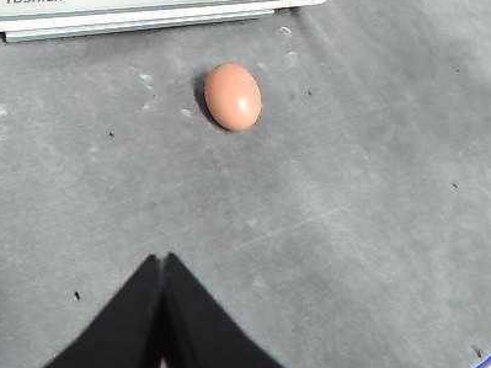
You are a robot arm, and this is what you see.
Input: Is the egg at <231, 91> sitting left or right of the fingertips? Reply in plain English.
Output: To center on the egg at <231, 91>, the arm must translate right.
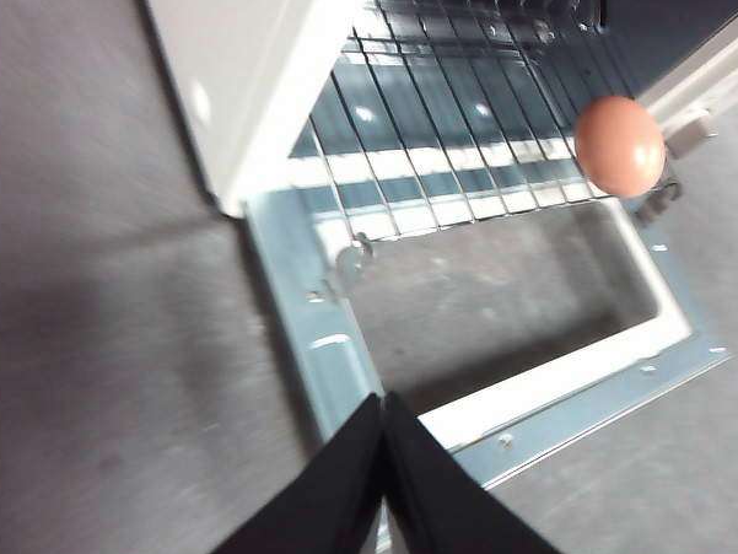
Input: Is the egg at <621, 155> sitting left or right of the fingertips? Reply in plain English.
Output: To center on the egg at <621, 155>, the arm must translate right.
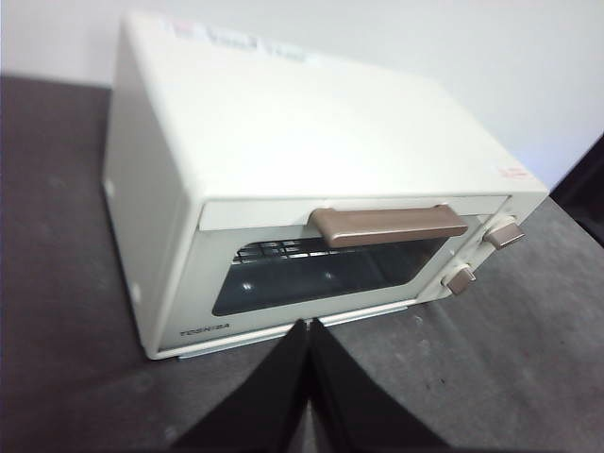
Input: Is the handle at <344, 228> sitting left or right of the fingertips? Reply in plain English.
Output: To center on the handle at <344, 228>, the arm must translate right.
